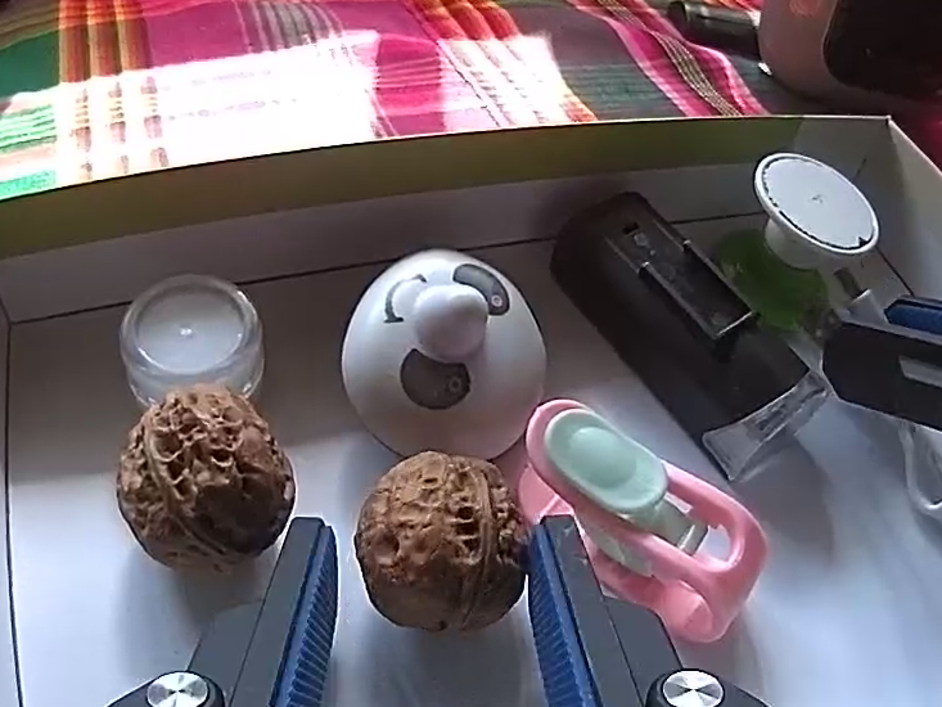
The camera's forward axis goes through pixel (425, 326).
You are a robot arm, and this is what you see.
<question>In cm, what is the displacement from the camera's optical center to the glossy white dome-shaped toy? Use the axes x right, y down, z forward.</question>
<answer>[0.2, 0.2, 14.4]</answer>
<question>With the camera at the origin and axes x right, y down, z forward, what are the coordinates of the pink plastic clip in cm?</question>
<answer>[3.7, 3.0, 12.6]</answer>
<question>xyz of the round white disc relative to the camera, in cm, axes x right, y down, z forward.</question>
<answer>[9.1, -3.2, 17.0]</answer>
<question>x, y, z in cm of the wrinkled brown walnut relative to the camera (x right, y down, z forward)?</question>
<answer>[0.2, 2.9, 11.4]</answer>
